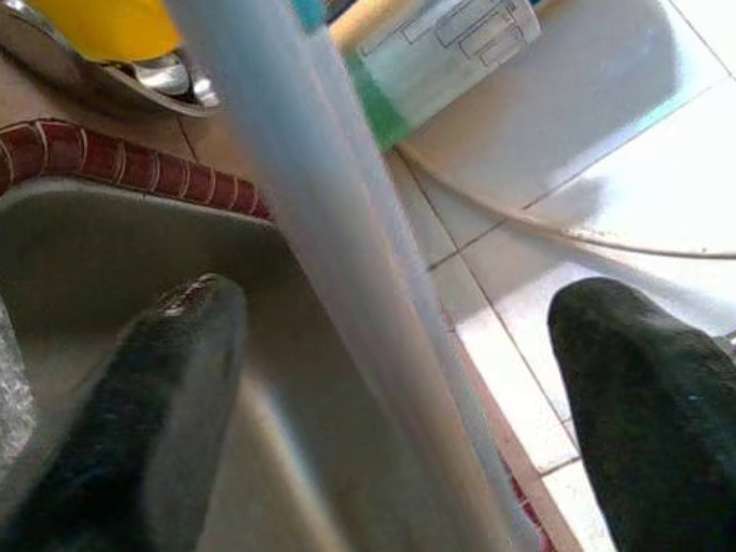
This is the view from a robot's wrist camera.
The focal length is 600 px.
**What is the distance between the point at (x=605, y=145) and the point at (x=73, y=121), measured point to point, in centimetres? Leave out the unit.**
39

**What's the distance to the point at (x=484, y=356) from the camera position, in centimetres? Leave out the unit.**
50

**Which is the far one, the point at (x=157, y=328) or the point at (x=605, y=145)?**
point at (x=605, y=145)

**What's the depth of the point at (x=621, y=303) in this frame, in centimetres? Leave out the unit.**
9

